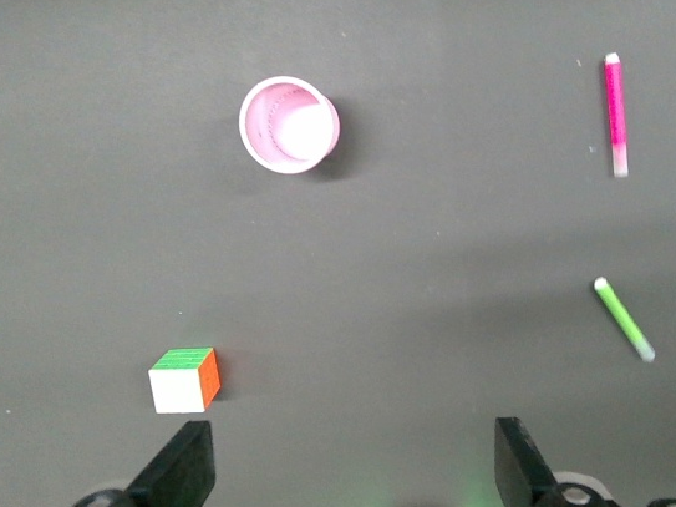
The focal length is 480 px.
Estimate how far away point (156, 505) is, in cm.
11.5
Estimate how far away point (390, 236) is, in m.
0.59
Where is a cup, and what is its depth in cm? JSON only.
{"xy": [289, 126], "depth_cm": 54.8}
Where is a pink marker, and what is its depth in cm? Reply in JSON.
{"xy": [613, 69], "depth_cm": 52.5}
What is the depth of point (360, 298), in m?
0.61
